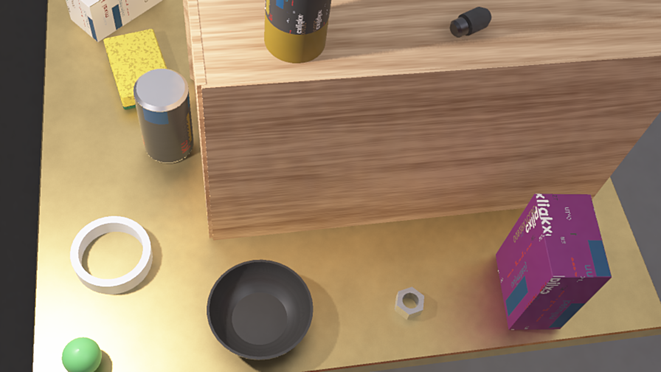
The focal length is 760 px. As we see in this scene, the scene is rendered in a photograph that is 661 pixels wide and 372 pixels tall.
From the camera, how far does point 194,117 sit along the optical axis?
105.1cm

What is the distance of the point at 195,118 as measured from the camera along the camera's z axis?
1051 millimetres

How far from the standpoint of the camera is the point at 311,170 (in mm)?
853

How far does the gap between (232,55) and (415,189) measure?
1.036 ft

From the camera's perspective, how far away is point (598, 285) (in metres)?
0.824

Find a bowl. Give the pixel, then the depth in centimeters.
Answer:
(260, 309), 91.1 centimeters

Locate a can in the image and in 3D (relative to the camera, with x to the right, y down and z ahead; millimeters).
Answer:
[164,114], at (-199, -86, 915)

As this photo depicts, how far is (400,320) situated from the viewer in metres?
0.925

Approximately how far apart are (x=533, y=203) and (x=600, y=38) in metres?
0.193

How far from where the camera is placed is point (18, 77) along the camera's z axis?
5.251 feet

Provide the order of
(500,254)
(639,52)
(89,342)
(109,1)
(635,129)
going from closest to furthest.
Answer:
(639,52), (89,342), (635,129), (500,254), (109,1)

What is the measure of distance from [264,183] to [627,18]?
1.404 ft

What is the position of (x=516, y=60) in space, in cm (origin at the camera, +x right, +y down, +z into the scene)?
(18.4, -12.4, 75.1)

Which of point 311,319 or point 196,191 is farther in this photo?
point 196,191

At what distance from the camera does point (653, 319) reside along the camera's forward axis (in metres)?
0.960

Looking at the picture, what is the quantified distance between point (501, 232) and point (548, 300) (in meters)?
0.164

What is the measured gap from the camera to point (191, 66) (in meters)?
1.057

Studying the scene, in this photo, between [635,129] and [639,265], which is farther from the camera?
[639,265]

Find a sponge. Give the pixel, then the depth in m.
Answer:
[133, 60], 1.054 m

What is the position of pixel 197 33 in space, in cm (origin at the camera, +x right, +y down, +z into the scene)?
(-12.8, -14.6, 72.9)

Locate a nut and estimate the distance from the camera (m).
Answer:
(411,295), 0.934 m
